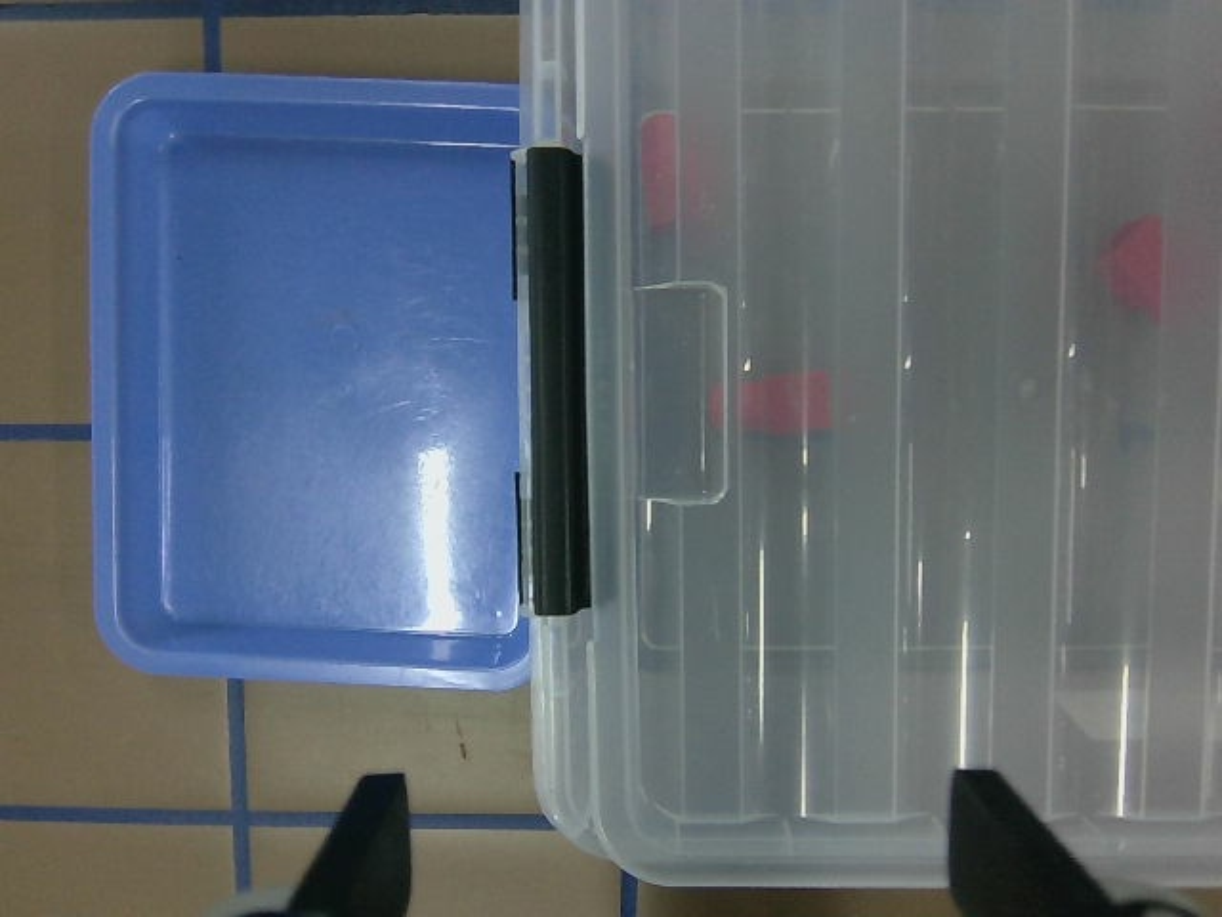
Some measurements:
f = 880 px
> Tell me if the black latch strip would slide into a 0.9cm opening without touching the sides. Reply YES or NO.
NO
> What is the true length of the black latch strip, not its size in pixels? In cm, please. Tell me briefly.
About 17.5cm, I think.
> Between the blue tray and the black latch strip, which is nearer the lens? Tell me briefly.
the black latch strip
